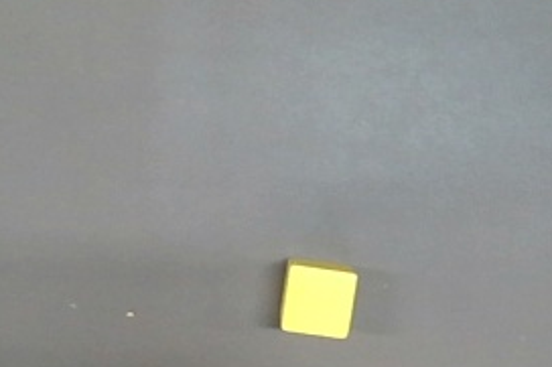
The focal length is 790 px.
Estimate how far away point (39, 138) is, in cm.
59.7
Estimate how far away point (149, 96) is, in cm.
59.1
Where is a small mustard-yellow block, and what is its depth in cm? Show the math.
Pixel: (319, 295)
Endpoints: (313, 335), (324, 263)
Apparent span = √((324 - 313)² + (335 - 263)²) = 73 px
Physical span ≈ 5.4 cm
Distance from the camera = focal length × physical span / apparent span = 790 × 5.4 / 73 = 58.4 cm
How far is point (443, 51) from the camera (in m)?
0.585
